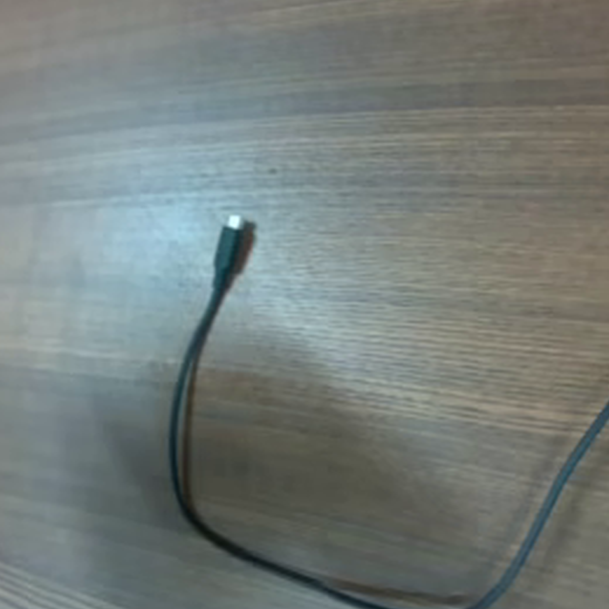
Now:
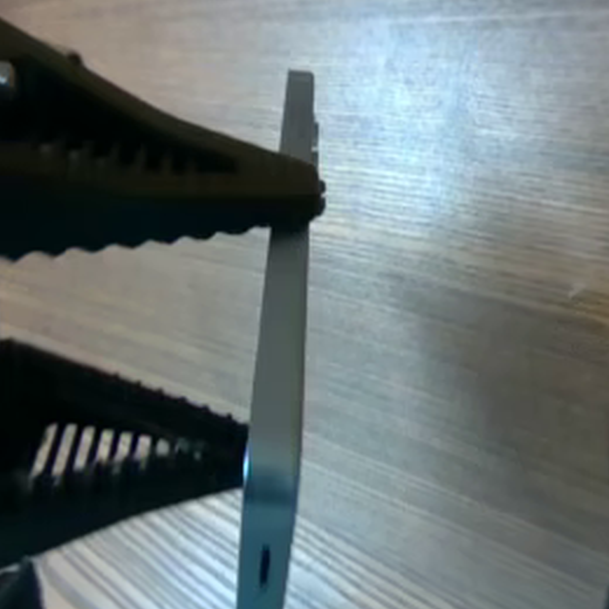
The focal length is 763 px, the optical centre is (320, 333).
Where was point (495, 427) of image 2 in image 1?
[106, 461]
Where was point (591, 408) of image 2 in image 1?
[157, 437]
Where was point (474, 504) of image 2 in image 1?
[98, 518]
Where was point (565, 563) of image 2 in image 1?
[151, 543]
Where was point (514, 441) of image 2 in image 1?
[117, 468]
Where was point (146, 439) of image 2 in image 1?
moved
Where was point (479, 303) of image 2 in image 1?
[93, 381]
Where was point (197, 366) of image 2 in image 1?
out of view
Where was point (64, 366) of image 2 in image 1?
moved
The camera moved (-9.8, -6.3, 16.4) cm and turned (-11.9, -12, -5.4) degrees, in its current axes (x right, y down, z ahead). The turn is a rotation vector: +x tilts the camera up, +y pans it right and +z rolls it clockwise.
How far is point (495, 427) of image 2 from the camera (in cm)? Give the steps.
Match in image 1: (106, 461)
Lens distortion: small
With the camera's turn undone = (106, 461) rotated by (11.9, 12, 5.4) degrees = (270, 287)
Disparity in x = 270 - 495 = -225 px
Pixels from centre = 270 - 320 = -50 px
Depth = (focal length * move right - pixels from centre * move ahead) / disparity = (763 * (-9.8) - (-50) * 16.4) / (-225) = (-7477.4 - (-820)) / (-225) = -6657.4 / (-225) = 29.6 cm
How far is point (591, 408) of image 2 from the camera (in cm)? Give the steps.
Match in image 1: (157, 437)
Lens distortion: small
With the camera's turn undone = (157, 437) rotated by (11.9, 12, 5.4) degrees = (319, 269)
Disparity in x = 319 - 591 = -272 px
Pixels from centre = 319 - 320 = -1 px
Depth = (focal length * move right - pixels from centre * move ahead) / disparity = (763 * (-9.8) - (-1) * 16.4) / (-272) = (-7477.4 - (-16.4)) / (-272) = -7461 / (-272) = 27.4 cm
